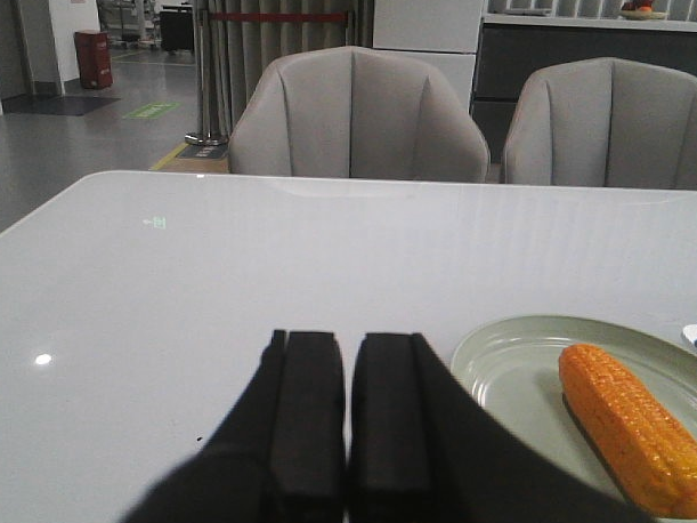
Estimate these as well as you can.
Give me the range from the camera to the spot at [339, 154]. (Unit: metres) 1.128 m.
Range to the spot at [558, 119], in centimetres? 111.3 cm.
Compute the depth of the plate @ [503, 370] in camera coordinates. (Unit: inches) 16.3 in.
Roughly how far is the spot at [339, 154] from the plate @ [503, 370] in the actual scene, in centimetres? 78.4 cm.
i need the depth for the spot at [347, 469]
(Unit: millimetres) 78 mm.
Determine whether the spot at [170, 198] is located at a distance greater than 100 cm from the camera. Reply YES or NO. NO.
